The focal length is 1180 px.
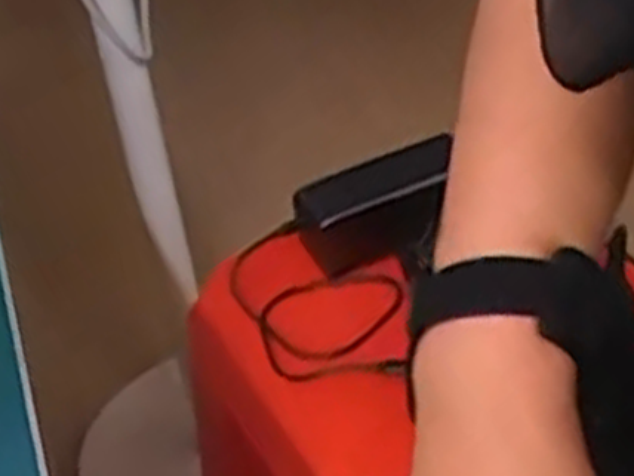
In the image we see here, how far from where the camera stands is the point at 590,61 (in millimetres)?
331

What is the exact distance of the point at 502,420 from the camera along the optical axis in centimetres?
39.7

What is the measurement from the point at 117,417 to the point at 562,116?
960 mm

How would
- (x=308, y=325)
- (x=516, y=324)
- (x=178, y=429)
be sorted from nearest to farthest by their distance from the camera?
(x=516, y=324) → (x=308, y=325) → (x=178, y=429)

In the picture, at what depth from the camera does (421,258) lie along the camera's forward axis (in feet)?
2.675

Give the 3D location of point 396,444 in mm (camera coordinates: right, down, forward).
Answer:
(49, 128, 736)

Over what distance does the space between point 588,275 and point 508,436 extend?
0.208 feet

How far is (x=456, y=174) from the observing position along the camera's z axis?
429 mm

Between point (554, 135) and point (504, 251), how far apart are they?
4.5 cm

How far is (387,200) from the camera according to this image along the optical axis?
31.35 inches

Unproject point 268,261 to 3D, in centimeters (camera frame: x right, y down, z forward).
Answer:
(-3.2, 1.6, 79.2)

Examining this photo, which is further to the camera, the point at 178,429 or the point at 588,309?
the point at 178,429

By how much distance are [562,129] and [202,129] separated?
1469mm

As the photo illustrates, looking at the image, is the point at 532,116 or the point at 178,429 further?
the point at 178,429

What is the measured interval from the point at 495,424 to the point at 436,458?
0.080 ft

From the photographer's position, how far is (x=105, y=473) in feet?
4.141

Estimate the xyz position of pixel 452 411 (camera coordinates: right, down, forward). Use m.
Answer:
(0.046, 0.059, 0.405)

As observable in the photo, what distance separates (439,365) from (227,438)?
0.663 m

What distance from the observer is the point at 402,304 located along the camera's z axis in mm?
789

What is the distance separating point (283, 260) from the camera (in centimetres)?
79.5

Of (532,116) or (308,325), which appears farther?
(308,325)

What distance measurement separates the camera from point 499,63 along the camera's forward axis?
0.430 meters

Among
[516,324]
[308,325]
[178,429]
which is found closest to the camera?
[516,324]
